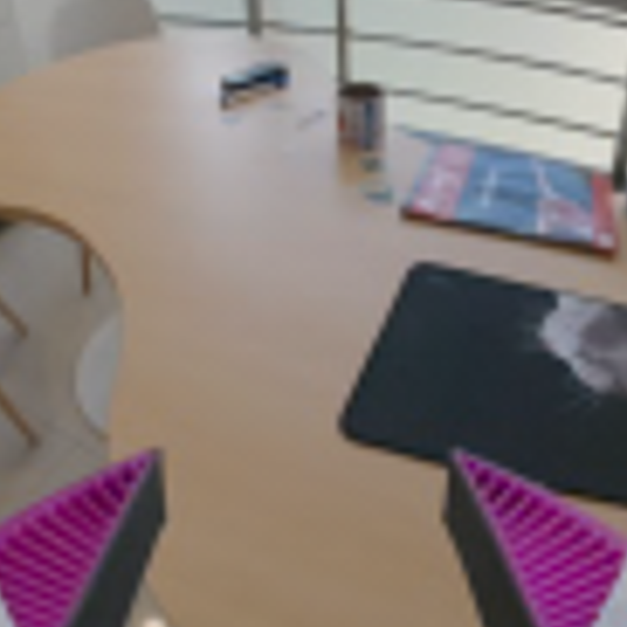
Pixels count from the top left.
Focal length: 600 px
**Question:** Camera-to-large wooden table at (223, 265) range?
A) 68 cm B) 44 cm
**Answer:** A)

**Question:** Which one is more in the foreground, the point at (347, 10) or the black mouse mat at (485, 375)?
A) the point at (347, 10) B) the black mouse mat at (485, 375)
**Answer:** B)

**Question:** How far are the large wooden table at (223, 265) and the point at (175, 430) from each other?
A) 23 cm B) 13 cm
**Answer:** A)

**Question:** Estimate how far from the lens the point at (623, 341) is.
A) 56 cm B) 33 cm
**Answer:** A)

